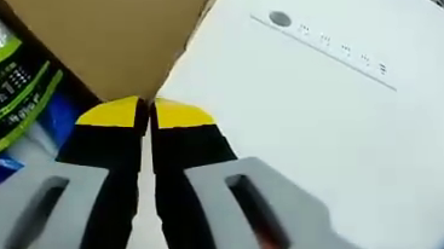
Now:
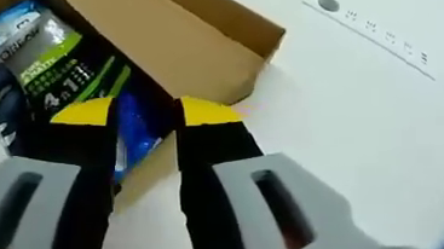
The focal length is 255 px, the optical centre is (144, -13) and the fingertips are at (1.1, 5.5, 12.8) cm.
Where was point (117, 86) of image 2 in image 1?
[50, 90]
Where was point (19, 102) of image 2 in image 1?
out of view
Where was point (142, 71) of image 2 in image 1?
[73, 76]
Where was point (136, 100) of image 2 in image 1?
[67, 103]
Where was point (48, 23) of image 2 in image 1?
out of view
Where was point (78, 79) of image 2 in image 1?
[15, 82]
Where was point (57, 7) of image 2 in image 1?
[2, 13]
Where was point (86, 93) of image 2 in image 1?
[21, 96]
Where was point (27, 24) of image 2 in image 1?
out of view
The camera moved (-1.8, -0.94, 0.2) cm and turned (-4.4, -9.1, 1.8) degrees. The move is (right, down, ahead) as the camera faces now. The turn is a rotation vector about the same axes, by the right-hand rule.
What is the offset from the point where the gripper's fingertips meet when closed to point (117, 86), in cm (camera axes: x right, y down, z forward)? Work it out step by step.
Match in image 1: (50, 90)
Lens distortion: too large to triangulate
Depth ≈ 17.1 cm
Right of the camera ≈ -2.0 cm
Down from the camera ≈ 7.1 cm
From the fingertips = (right, down, depth) - fingertips = (-2.0, 7.1, 17.1) - (1.1, 5.5, 12.8) = (-3.1, 1.6, 4.3) cm
Between the fingers? no
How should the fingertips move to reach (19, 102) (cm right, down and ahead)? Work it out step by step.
Match in image 1: out of view, so can't triangulate
Depth ≈ 18.3 cm
Right of the camera ≈ -10.6 cm
Down from the camera ≈ 9.8 cm
From the fingertips = (right, down, depth) - fingertips = (-10.6, 9.8, 18.3) - (1.1, 5.5, 12.8) = (-11.7, 4.3, 5.5) cm
Between the fingers? no
